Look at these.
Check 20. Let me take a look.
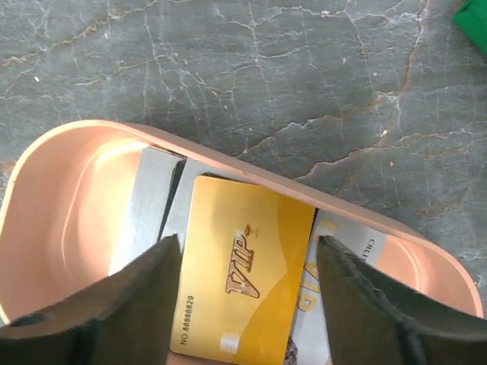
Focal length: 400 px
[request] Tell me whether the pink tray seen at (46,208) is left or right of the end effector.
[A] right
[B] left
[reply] B
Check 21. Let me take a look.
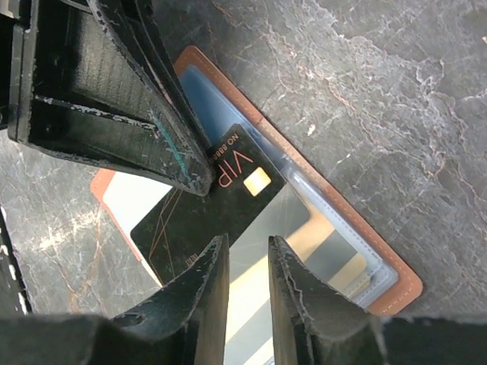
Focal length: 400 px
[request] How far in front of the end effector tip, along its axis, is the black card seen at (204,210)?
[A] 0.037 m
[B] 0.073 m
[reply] A
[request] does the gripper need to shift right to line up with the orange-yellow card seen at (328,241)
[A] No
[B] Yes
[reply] B
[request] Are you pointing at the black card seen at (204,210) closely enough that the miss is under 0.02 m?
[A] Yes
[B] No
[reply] B
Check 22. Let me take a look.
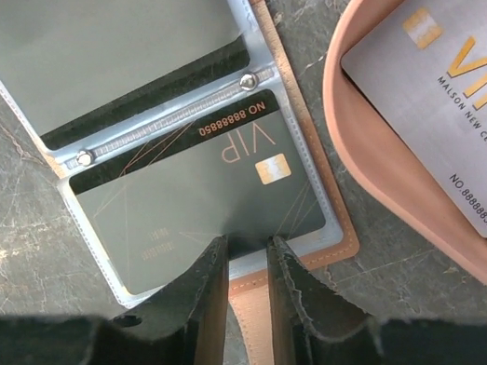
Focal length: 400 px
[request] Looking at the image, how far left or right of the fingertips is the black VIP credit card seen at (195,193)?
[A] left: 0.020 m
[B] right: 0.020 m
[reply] A
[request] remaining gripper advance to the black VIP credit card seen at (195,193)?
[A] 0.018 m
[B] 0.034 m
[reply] A
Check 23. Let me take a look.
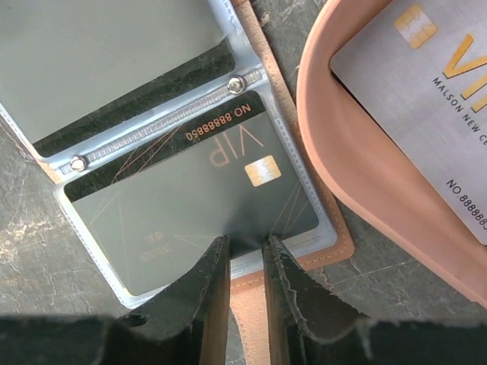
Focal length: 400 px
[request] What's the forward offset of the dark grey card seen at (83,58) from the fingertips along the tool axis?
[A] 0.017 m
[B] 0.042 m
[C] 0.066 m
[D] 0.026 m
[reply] B
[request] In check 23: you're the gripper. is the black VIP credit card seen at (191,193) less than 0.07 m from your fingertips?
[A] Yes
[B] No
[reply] A
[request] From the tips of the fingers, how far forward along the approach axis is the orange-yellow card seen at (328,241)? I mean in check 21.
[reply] 0.017 m
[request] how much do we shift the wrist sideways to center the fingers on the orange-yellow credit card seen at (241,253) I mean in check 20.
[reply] left: 0.003 m
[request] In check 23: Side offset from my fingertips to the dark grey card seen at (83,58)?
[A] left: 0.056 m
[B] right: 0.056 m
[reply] A
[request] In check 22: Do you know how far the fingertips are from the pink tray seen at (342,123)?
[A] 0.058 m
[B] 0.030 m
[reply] A
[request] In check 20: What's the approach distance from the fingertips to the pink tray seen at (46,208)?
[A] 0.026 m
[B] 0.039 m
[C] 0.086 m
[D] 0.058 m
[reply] A
